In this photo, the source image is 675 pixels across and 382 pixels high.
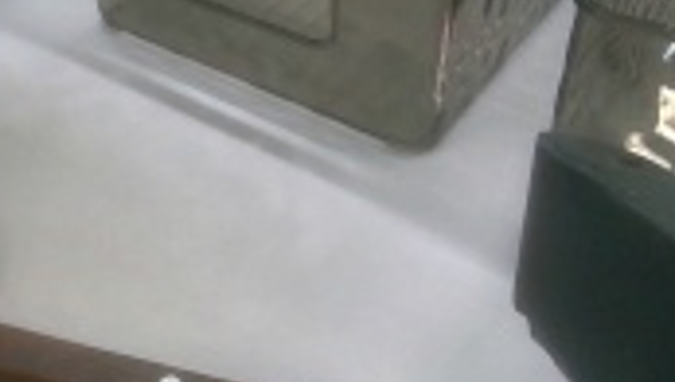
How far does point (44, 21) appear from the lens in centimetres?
33.8

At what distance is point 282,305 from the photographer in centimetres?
24.3

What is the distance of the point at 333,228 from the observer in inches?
10.40

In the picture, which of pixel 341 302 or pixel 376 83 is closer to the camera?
pixel 341 302

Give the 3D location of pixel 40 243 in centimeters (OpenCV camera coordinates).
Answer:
(-9.2, 1.7, 25.5)

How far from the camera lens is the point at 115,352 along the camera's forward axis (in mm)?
229

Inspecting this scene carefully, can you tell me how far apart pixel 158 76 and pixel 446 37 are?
0.12 meters

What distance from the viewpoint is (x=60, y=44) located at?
32.8 centimetres

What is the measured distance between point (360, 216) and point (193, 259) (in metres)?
0.05

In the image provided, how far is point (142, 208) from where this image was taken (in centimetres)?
26.6

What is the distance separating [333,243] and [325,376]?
0.05 metres

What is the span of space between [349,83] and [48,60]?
0.406 ft

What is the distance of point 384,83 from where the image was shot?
0.27m

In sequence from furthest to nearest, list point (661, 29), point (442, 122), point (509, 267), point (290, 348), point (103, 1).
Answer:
1. point (103, 1)
2. point (442, 122)
3. point (509, 267)
4. point (290, 348)
5. point (661, 29)

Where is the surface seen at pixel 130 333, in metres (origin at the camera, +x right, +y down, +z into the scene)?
(-0.058, 0.040, 0.233)

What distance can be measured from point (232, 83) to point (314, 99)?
35mm

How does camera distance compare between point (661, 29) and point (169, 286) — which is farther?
point (169, 286)

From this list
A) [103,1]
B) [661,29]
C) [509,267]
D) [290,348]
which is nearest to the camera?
[661,29]

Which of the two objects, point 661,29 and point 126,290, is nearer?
point 661,29

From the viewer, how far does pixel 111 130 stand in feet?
0.96

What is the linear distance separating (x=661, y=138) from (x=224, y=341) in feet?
0.40

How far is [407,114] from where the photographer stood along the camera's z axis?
27.8 cm

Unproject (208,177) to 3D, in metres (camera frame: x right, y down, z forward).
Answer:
(-0.043, -0.004, 0.277)
